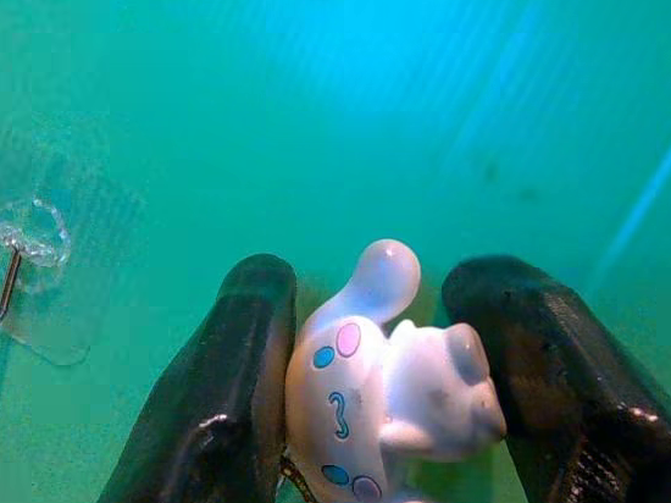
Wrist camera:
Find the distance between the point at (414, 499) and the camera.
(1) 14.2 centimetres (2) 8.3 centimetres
(2)

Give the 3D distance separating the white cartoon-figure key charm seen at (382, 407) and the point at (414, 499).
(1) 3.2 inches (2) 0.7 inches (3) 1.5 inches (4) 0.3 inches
(2)

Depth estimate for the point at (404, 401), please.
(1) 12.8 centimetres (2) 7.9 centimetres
(2)

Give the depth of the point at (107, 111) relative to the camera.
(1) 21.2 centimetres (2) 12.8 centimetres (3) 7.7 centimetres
(2)

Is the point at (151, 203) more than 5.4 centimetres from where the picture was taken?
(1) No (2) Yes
(2)

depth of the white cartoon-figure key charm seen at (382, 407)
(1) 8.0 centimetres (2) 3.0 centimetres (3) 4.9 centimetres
(1)

